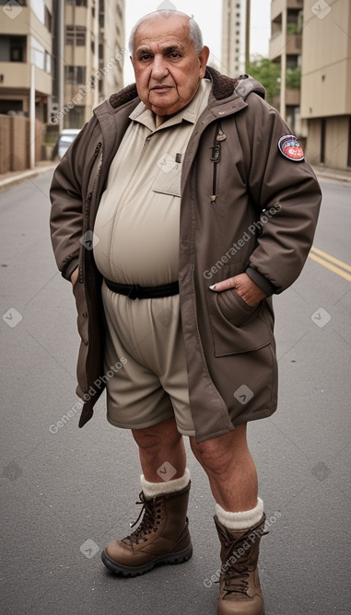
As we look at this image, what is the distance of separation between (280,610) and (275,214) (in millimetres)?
1393

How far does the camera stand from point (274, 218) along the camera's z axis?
2822 millimetres

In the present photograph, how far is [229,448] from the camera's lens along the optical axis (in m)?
2.99

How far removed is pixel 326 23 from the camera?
43.7 m

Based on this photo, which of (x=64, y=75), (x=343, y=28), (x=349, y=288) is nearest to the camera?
(x=349, y=288)

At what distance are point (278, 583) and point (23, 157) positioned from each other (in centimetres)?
3312

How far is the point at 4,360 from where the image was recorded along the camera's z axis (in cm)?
648

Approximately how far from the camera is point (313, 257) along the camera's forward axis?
38.2ft

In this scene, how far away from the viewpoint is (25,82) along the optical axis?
157 feet

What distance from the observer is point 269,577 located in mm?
3278

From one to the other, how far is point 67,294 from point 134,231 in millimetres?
6192

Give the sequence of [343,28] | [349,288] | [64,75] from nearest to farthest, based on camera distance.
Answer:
[349,288], [343,28], [64,75]

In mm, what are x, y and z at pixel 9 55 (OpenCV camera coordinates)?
(-9380, -14252, 48959)

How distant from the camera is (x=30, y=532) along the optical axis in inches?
143

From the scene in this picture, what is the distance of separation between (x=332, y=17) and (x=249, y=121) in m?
42.0

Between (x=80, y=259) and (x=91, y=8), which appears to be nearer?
(x=80, y=259)

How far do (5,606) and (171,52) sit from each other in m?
2.01

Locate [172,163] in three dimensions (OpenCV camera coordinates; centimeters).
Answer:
(-1, -48, 288)

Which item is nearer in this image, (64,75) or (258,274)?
(258,274)

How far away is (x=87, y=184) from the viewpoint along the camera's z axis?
10.3ft

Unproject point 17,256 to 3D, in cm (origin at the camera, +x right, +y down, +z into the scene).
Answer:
(-212, -68, 1155)

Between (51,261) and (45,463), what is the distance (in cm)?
691

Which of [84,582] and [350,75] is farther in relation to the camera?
[350,75]
